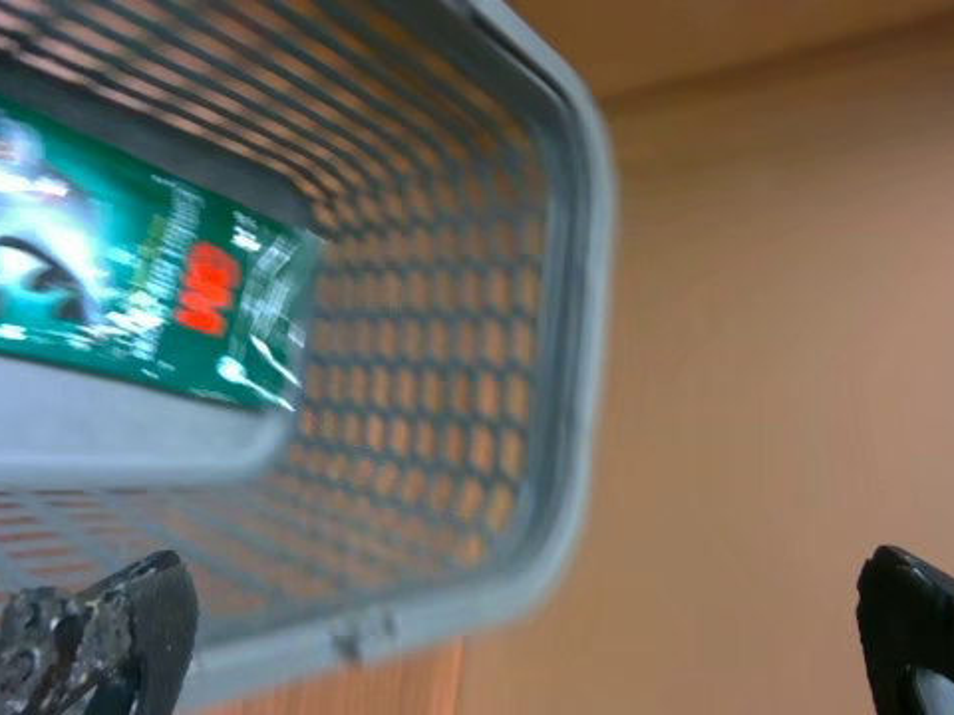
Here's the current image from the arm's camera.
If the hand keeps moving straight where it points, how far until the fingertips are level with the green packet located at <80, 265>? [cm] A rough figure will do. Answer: 29
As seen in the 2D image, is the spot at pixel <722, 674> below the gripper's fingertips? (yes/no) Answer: Yes
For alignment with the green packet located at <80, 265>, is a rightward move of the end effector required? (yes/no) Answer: No
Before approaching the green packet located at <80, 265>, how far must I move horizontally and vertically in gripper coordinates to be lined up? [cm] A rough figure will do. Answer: 26 to the left; 4 down
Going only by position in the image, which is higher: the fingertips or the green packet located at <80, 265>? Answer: The green packet located at <80, 265>
